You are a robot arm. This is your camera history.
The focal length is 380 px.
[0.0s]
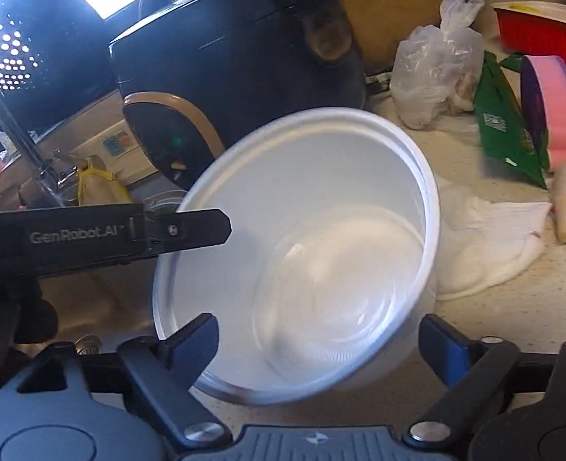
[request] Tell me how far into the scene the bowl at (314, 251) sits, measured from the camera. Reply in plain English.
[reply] Seen from the camera, the bowl at (314, 251) lies at a depth of 19.5 cm.
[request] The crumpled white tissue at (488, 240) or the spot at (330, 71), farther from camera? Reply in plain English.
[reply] Between the crumpled white tissue at (488, 240) and the spot at (330, 71), the one lying at greater depth is the spot at (330, 71).
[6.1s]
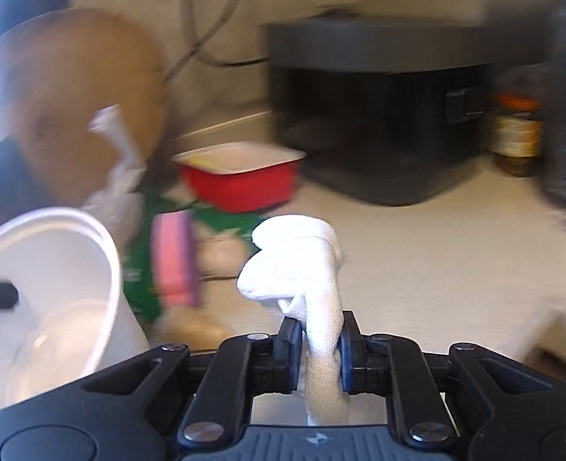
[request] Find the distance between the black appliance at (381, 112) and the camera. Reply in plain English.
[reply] The estimated depth of the black appliance at (381, 112) from the camera is 39.6 cm.
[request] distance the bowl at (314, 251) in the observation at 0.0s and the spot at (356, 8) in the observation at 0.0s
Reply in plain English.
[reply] As the crow flies, the bowl at (314, 251) in the observation at 0.0s to the spot at (356, 8) in the observation at 0.0s is 32.9 cm.
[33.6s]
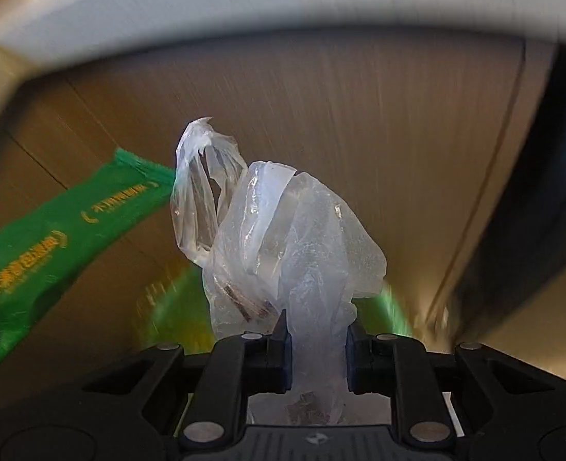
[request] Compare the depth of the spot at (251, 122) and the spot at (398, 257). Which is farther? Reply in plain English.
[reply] Out of the spot at (251, 122) and the spot at (398, 257), the one further from the camera is the spot at (398, 257).
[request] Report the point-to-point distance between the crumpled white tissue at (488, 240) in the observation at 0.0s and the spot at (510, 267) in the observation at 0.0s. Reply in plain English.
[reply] The Euclidean distance from the crumpled white tissue at (488, 240) in the observation at 0.0s to the spot at (510, 267) in the observation at 0.0s measures 2.1 cm.
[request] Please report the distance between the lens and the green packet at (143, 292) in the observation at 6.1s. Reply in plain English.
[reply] As far as I can tell, the green packet at (143, 292) in the observation at 6.1s is 34.0 cm from the camera.
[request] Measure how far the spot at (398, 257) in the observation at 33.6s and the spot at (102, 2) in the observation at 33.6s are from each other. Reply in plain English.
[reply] The actual distance between the spot at (398, 257) in the observation at 33.6s and the spot at (102, 2) in the observation at 33.6s is close to 42.4 cm.
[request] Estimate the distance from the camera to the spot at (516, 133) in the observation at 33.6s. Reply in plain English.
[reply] The scene depth at the spot at (516, 133) in the observation at 33.6s is 23.4 cm.
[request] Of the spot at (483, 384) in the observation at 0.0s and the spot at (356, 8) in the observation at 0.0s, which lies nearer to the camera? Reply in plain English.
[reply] Of the spot at (483, 384) in the observation at 0.0s and the spot at (356, 8) in the observation at 0.0s, the shallower in depth is the spot at (483, 384) in the observation at 0.0s.
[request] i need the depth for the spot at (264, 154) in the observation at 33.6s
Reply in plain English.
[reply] Along the camera's viewing axis, the spot at (264, 154) in the observation at 33.6s is 32.6 cm out.
